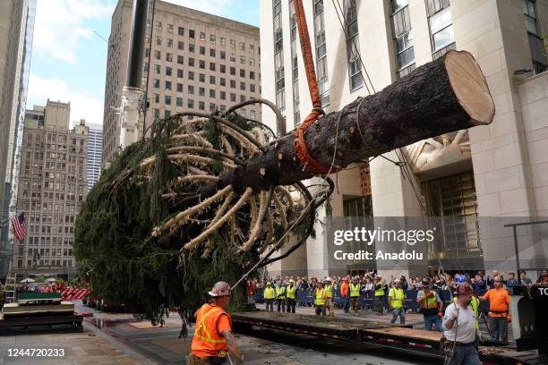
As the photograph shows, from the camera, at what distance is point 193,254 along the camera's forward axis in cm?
748

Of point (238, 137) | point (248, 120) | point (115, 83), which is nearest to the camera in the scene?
point (238, 137)

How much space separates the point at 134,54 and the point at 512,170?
15.6m

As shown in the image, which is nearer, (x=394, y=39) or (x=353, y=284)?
(x=353, y=284)

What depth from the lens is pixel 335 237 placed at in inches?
1089

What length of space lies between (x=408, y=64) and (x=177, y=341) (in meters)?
19.0

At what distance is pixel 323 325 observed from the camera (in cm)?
1033

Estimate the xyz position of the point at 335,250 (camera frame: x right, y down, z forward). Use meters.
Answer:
(3.96, 4.36, 28.45)

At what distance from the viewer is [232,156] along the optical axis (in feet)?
22.8

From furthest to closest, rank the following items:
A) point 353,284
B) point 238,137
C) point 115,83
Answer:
1. point 115,83
2. point 353,284
3. point 238,137

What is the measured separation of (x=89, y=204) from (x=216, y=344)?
5291mm

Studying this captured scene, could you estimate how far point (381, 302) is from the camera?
60.0 ft

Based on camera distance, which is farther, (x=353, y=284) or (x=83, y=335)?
(x=353, y=284)

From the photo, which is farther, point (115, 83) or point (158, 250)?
point (115, 83)

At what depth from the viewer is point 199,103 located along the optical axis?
254ft

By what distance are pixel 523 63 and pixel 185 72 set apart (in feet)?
213

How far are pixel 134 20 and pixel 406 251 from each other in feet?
53.4

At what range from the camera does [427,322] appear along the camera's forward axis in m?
11.3

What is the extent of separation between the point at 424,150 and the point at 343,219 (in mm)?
8557

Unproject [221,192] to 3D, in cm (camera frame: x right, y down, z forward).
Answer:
(-85, 17, 717)

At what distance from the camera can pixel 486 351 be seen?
7082mm

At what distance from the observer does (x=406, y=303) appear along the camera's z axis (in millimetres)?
18344

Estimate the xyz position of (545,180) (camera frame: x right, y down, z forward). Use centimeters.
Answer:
(1068, -9, 1731)
